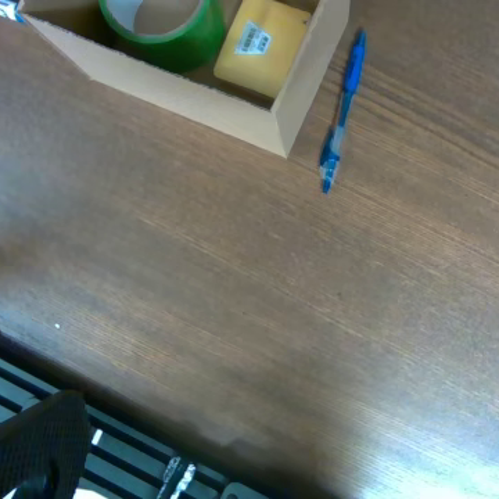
(1) Before approaching the box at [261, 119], how far must I move horizontally and vertically to be lined up? Reply in plain English.
Solution: Needs 3.2 centimetres left and 2.3 centimetres up to point at the box.
(2) What lateral correction lines the TCP up with the green tape roll? Reply in plain English.
Solution: Around 10.3 centimetres left.
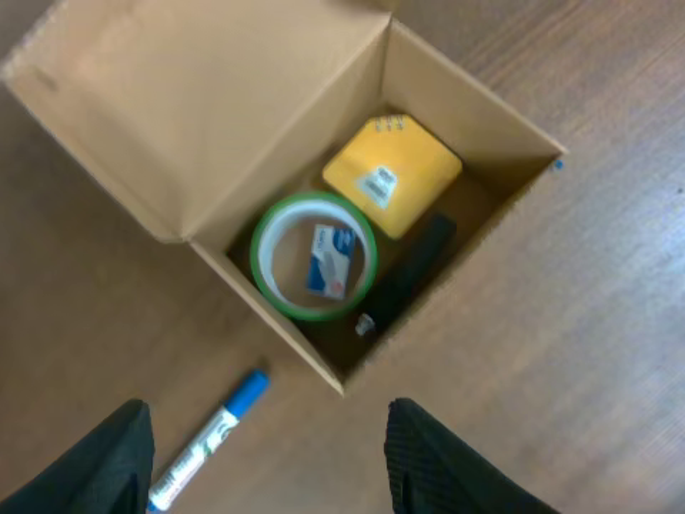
(3) Before approaching the box at [203, 97], how far must I move horizontally and vertically to be lined up? Reply in plain English.
Solution: Needs 4.5 centimetres left and 3.4 centimetres up to point at the box at [203, 97].
(4) What lateral correction lines the TCP up with the green tape roll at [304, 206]? Reply in plain English.
Solution: Around 2.2 centimetres right.
